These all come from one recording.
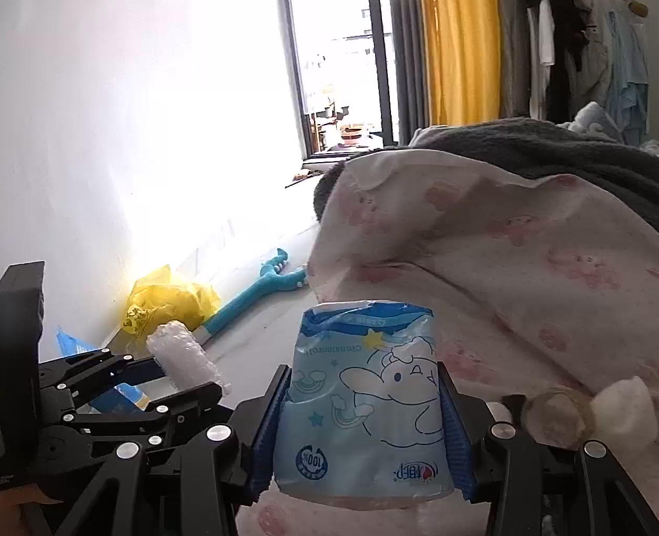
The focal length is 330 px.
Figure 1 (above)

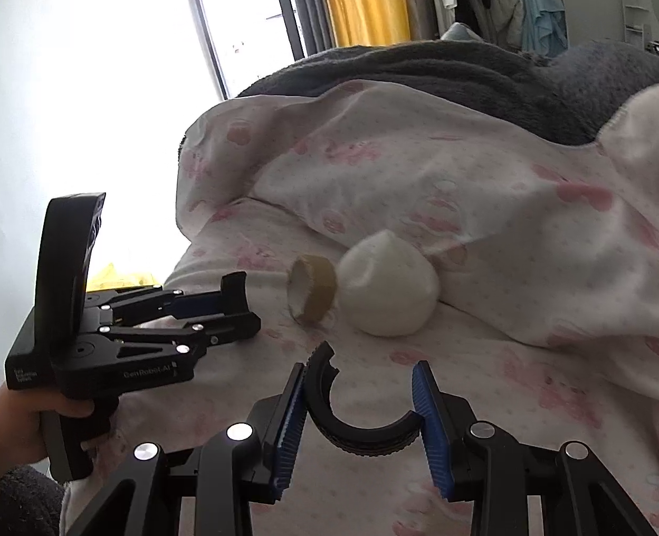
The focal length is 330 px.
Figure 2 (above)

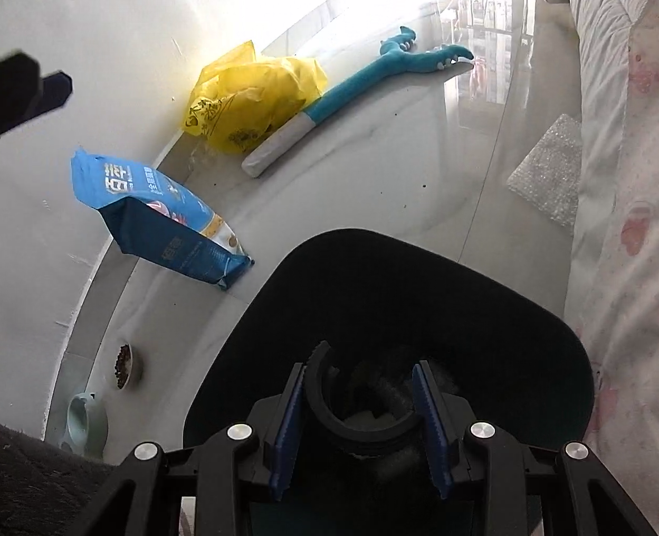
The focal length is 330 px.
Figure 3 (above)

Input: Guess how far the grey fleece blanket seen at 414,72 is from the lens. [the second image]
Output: 295 mm
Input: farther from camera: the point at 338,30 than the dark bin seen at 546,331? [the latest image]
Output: yes
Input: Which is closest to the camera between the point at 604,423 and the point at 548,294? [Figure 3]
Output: the point at 604,423
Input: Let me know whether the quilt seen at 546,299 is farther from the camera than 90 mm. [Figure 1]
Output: yes
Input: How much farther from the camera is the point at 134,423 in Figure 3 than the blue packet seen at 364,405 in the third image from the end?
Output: 448 mm
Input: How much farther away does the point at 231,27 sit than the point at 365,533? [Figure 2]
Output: 1862 mm
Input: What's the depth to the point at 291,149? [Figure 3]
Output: 694 mm
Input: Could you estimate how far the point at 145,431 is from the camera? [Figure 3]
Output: 527 mm
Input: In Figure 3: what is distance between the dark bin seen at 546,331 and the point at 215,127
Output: 706 mm
